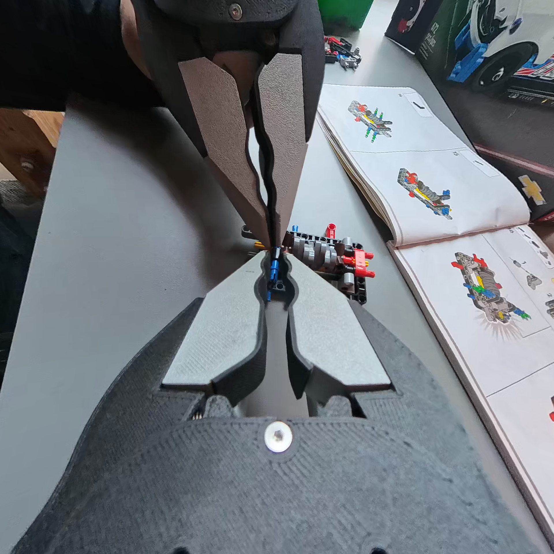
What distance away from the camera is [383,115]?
1.032 feet

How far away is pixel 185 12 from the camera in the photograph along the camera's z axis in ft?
0.335

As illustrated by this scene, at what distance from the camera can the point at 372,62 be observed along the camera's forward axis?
1.241 feet

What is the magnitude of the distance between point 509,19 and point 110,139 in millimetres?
484

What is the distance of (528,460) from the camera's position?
0.157 m

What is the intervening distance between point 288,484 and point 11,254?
0.282 m

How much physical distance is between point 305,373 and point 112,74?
0.954ft

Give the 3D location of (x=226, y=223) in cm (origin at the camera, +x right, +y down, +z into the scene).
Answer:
(-4.3, -4.6, 19.8)

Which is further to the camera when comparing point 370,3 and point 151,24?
point 370,3

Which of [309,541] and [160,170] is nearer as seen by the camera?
[309,541]

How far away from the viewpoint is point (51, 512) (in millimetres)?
43

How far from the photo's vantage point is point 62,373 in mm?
133

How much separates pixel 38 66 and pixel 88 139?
0.072 metres

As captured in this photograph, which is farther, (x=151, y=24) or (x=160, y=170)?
(x=160, y=170)

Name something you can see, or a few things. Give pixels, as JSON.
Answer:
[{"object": "blue pin", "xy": [273, 267]}]

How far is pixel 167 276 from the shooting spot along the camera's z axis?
0.554ft

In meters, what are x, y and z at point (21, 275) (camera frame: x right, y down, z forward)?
(-0.218, -0.001, 0.198)

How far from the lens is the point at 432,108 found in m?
0.350
